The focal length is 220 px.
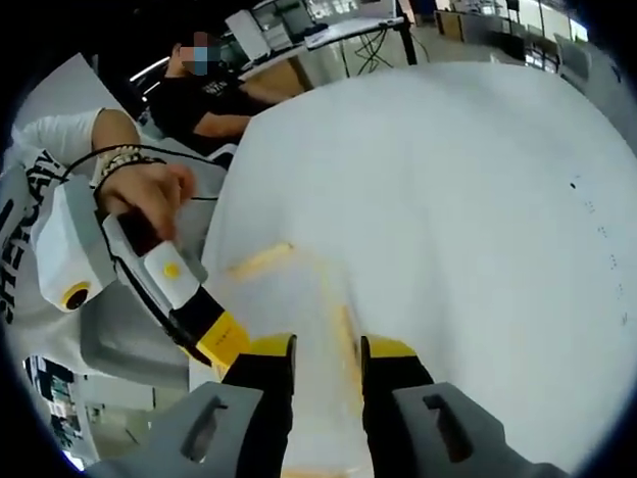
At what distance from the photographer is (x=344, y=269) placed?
21.6 cm

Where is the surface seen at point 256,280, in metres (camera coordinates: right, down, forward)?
(-0.075, 0.050, 0.253)

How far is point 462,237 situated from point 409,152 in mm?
140

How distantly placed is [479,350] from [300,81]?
2.073 metres

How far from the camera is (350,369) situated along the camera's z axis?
0.166 metres

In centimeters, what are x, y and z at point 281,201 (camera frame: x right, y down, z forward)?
(-5.3, -5.3, 30.3)

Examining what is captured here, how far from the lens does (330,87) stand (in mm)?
469

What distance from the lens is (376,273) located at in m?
0.201

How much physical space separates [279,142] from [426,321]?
39.3 centimetres

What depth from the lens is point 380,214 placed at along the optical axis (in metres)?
0.230

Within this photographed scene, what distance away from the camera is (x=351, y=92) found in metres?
0.410

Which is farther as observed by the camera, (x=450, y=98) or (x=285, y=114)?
(x=285, y=114)

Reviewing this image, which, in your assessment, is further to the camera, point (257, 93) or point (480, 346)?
point (257, 93)

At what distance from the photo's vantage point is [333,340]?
18.5cm

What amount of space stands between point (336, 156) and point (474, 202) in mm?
202

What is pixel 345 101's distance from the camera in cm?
39.3

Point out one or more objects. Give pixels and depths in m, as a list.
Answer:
- side latch (347, 328): 0.186 m
- seated person (208, 80): 0.716 m
- container (295, 293): 0.224 m

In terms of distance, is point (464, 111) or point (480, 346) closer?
point (480, 346)
